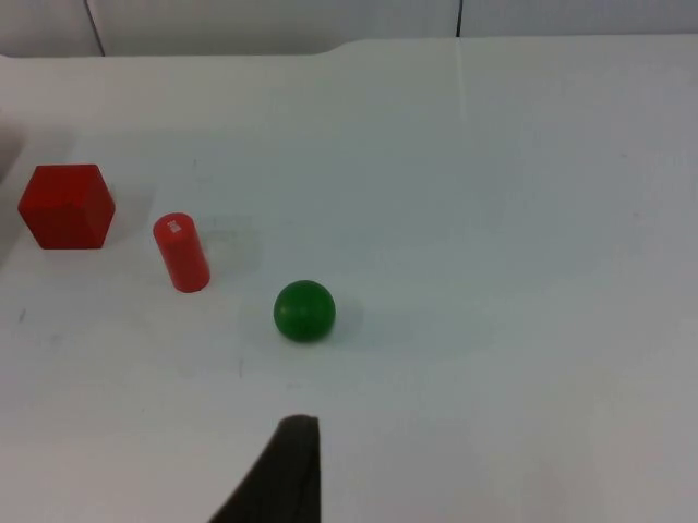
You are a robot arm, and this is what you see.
| estimated depth of the upright red cylinder at x=182, y=252 (cm) | 47.6 |
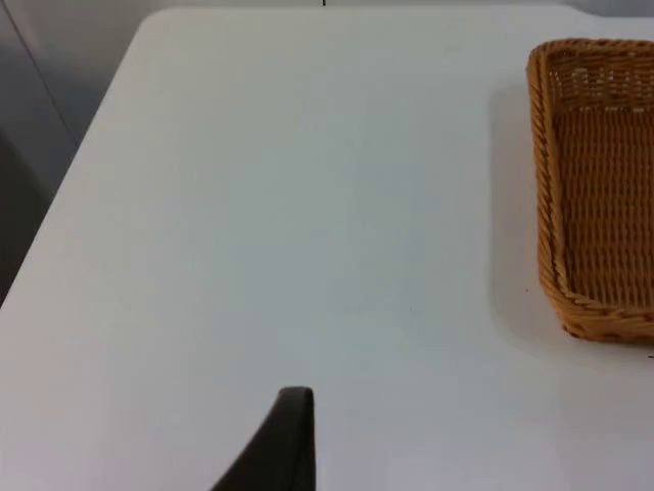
| estimated depth of the basket at x=544, y=205 (cm) | 44.1 |
